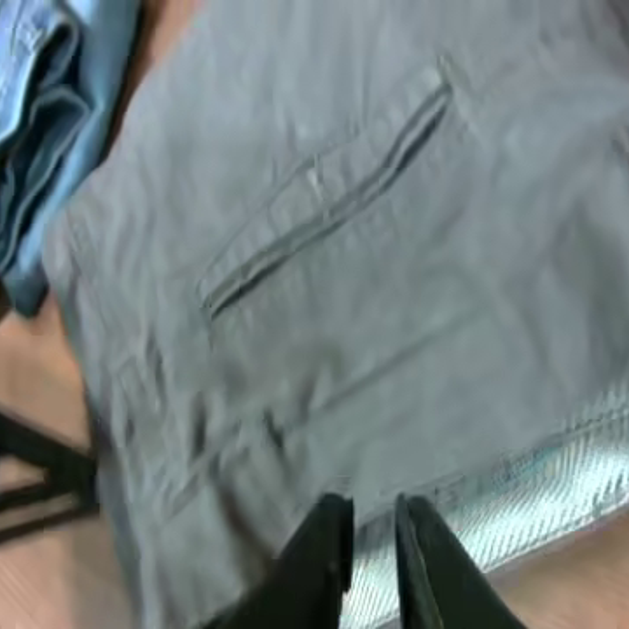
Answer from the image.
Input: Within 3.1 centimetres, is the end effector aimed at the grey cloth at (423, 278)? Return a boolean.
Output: True
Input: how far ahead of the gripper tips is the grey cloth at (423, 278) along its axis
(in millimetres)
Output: Something like 121 millimetres.
